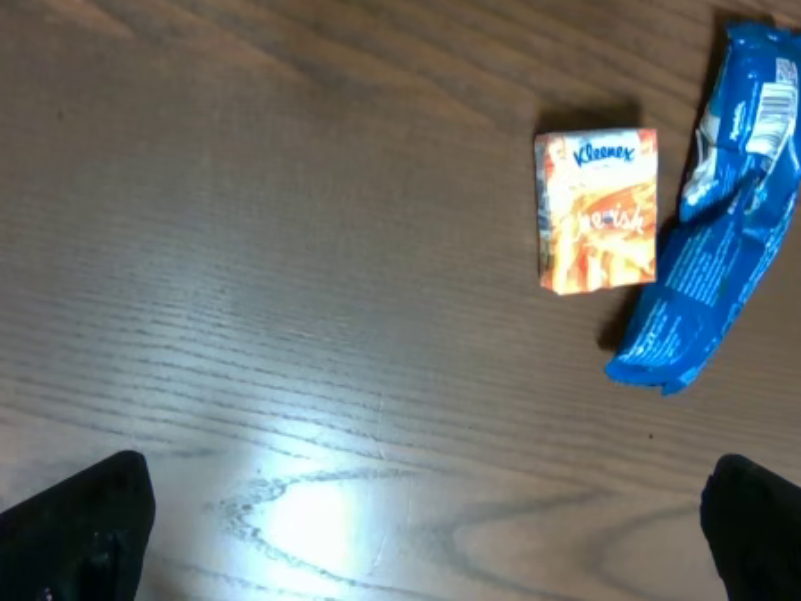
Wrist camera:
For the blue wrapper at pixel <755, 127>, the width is 5.3 cm.
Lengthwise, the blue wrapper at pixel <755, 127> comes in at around 19.1 cm.
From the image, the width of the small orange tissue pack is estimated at 5.5 cm.
